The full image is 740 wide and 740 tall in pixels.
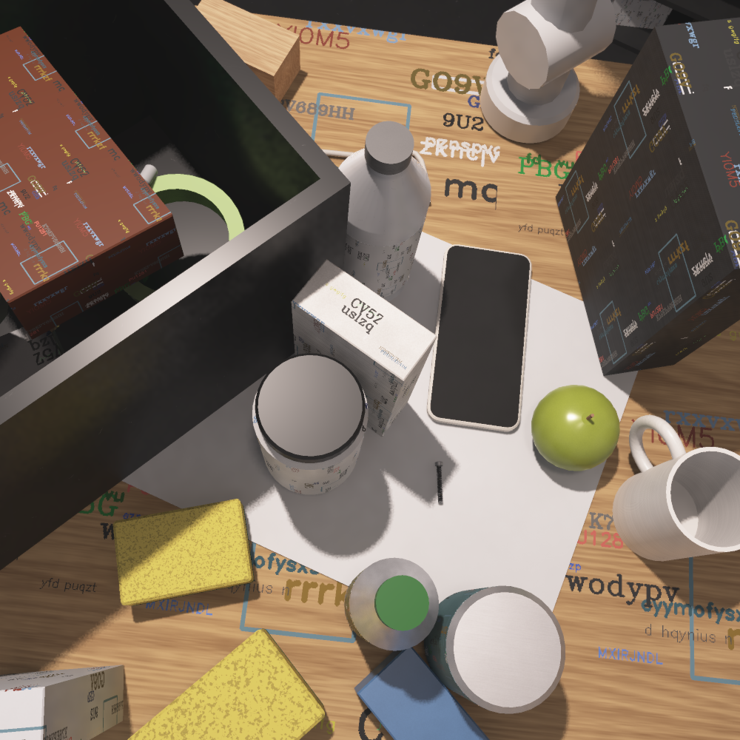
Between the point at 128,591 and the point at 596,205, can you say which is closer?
the point at 128,591

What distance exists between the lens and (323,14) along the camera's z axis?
63.20 inches

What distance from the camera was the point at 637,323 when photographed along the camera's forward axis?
581 millimetres

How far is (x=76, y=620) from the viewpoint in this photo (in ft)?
1.894

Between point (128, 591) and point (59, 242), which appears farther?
point (128, 591)

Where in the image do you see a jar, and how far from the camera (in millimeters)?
(310, 422), 489 millimeters

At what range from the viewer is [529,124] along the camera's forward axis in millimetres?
688

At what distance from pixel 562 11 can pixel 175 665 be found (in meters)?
0.552

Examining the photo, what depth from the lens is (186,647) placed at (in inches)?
22.72

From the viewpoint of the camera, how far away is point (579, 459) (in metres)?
0.587

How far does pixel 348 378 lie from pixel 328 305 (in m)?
0.048

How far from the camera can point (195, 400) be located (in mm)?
572

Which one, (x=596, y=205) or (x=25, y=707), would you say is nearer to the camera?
(x=25, y=707)

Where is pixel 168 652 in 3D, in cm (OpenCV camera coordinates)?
(-14.5, 20.3, 57.5)

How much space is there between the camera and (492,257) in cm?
67.2

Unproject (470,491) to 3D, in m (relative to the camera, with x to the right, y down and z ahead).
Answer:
(0.078, 0.095, 0.622)

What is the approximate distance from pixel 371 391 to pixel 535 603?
0.170 metres

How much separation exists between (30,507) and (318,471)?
18.9 centimetres
